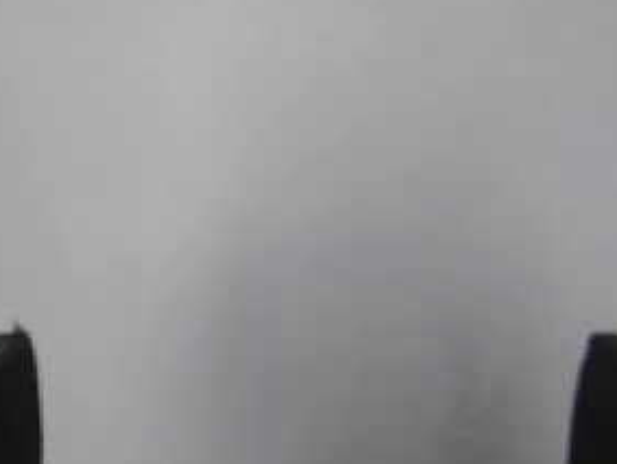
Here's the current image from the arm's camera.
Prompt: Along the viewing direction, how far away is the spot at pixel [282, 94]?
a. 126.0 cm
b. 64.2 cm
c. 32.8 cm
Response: c

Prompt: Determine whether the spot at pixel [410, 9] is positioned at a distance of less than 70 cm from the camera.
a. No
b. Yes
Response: b

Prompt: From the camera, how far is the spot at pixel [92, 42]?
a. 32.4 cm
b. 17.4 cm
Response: a

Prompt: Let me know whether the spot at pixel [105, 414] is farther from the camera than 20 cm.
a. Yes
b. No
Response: a

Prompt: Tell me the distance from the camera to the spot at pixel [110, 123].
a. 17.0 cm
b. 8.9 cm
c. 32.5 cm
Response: c

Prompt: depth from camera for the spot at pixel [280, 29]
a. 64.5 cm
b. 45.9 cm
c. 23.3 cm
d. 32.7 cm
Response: d

